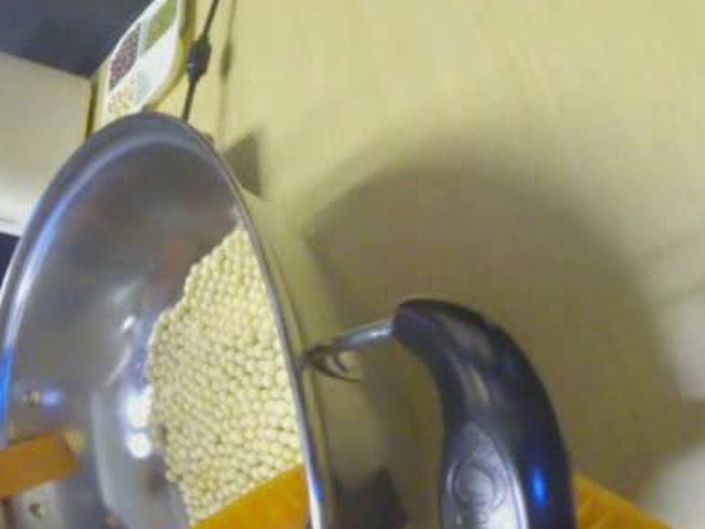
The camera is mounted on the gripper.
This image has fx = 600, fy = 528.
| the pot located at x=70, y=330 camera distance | 34.2 centimetres |
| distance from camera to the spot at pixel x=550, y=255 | 24.9 centimetres |
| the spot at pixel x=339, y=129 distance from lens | 36.3 centimetres |
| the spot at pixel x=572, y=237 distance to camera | 24.3 centimetres |
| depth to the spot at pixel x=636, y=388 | 21.2 centimetres |
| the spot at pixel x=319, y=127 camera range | 37.7 centimetres |
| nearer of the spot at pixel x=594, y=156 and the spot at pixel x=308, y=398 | The spot at pixel x=308, y=398 |
